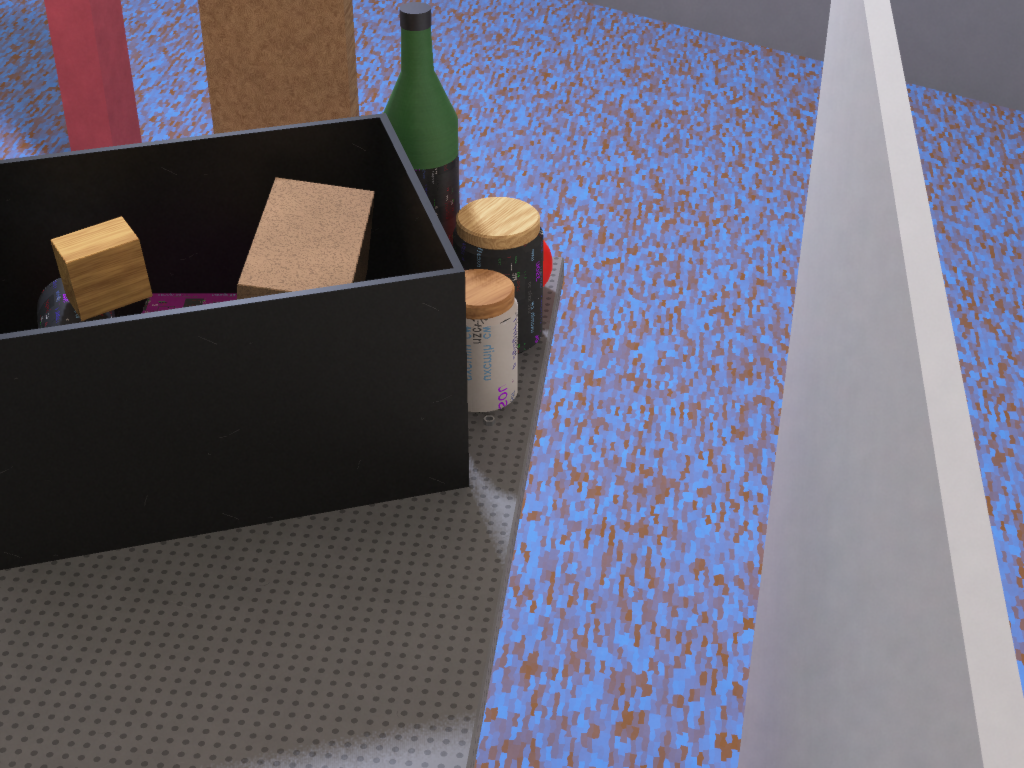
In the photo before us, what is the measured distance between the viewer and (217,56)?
2924mm

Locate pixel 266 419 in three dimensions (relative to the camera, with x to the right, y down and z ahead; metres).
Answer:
(-0.200, 0.029, 1.285)

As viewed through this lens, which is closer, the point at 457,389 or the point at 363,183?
the point at 457,389

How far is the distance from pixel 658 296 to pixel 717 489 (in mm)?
655

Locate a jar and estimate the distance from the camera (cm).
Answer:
(491, 340), 142.1 cm

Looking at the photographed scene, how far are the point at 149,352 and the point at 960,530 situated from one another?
0.71 m

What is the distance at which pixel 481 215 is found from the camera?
1502mm

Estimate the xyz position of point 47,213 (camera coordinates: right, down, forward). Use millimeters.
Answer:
(-426, -156, 1448)

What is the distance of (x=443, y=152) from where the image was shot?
5.081 ft

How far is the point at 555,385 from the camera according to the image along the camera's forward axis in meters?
3.10

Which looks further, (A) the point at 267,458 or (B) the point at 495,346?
(B) the point at 495,346

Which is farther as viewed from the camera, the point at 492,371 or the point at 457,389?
the point at 492,371

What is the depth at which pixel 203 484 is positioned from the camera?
1304mm

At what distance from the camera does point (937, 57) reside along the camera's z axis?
13.695 feet

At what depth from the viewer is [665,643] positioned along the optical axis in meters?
2.52

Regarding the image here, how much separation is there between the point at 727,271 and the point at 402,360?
225.1 centimetres

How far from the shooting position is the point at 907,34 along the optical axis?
165.00 inches

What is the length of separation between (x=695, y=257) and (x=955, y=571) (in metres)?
2.85
